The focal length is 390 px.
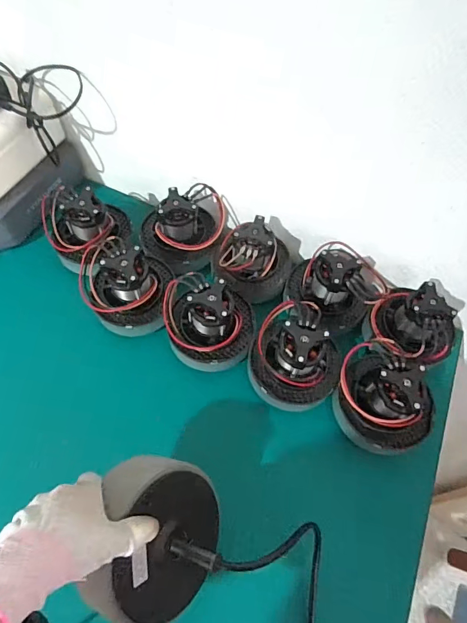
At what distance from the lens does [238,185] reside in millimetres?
688

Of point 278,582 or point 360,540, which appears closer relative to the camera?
point 278,582

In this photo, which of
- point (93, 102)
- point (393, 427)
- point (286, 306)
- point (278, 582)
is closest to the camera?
point (278, 582)

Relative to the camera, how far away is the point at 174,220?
23.87 inches

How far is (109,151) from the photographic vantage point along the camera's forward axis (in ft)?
2.30

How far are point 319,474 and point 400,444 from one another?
121 millimetres

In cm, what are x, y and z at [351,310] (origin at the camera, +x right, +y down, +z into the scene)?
(17.8, -0.2, 59.5)

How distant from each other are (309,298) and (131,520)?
1.273 ft

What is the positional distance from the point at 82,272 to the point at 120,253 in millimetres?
70

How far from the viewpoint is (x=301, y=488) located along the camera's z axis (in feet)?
1.84

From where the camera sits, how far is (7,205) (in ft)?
2.05

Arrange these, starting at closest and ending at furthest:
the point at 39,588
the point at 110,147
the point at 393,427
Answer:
the point at 39,588, the point at 393,427, the point at 110,147

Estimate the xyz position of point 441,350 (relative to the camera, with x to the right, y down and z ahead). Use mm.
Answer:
(274, 51, 519)

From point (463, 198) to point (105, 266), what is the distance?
18.31 inches

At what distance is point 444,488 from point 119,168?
1090mm

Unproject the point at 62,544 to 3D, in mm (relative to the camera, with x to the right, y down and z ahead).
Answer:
(-130, 177, 301)

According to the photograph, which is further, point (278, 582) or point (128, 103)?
point (128, 103)

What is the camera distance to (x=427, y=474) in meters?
0.52

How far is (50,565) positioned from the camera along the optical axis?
28.9cm

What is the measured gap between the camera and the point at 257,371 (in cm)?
55.0

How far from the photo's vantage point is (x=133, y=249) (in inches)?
21.54

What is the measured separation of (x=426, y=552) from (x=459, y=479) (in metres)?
0.34
